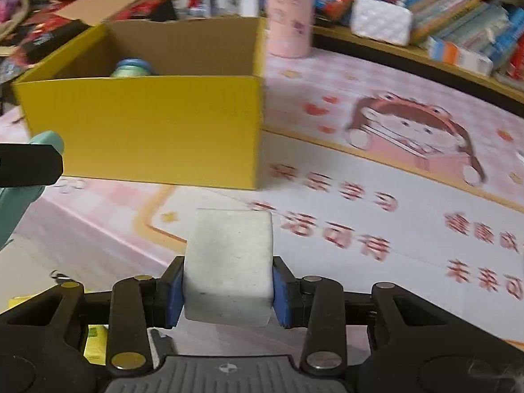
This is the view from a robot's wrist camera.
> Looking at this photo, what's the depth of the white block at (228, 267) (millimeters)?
The camera is 120 millimeters from the white block at (228, 267).
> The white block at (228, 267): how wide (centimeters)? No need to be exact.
It's about 3 centimeters across.
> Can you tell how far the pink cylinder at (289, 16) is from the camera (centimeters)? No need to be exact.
Roughly 57 centimeters.
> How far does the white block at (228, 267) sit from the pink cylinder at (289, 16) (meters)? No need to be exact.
The distance is about 0.58 meters.
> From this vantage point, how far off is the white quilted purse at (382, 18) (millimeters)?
About 594 millimeters from the camera.
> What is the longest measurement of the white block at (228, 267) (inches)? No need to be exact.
Approximately 2 inches.
